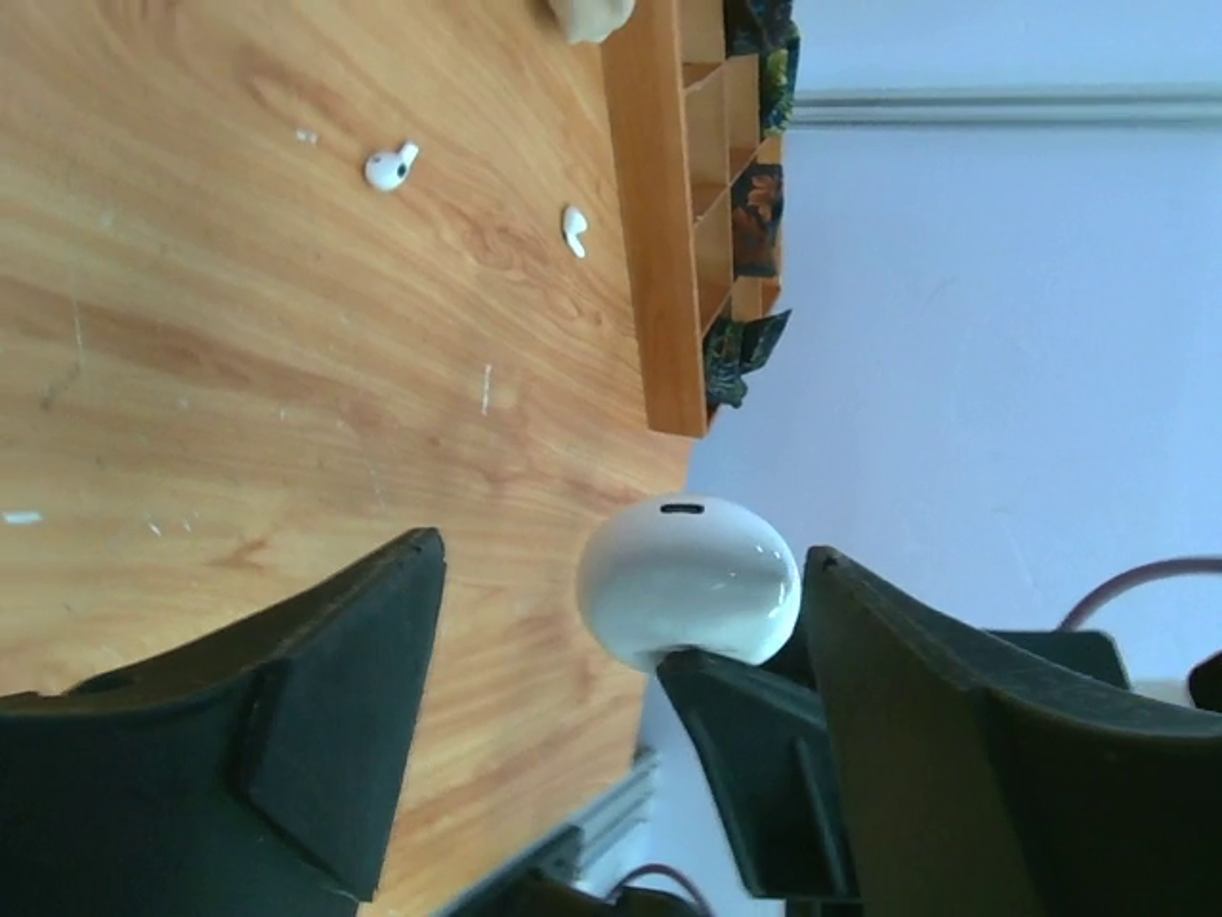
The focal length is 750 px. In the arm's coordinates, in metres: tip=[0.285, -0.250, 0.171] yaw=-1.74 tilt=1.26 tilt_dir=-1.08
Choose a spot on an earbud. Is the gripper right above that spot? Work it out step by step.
Earbud: pixel (388, 170)
Going straight down, the gripper lands at: (91, 466)
Offset right in the picture ≈ 0.119 m
Offset up in the picture ≈ 0.093 m
Picture right, in the arm's axes = (cos(yaw), sin(yaw)) = (cos(-1.74), sin(-1.74)) = (-0.168, -0.986)
Picture up, in the arm's axes = (-sin(yaw), cos(yaw)) = (0.986, -0.168)
Move = offset right * picture right + offset up * picture up = 0.119 * (-0.168, -0.986) + 0.093 * (0.986, -0.168) = (0.072, -0.133) m
New position = tip + move = (0.285, -0.250) + (0.072, -0.133) = (0.357, -0.383) m
Distance to move = sqrt(0.072^2 + (-0.133)^2) = 0.151 m
Lined up (within 0.02 m)? 0.151 >= 0.02, so no
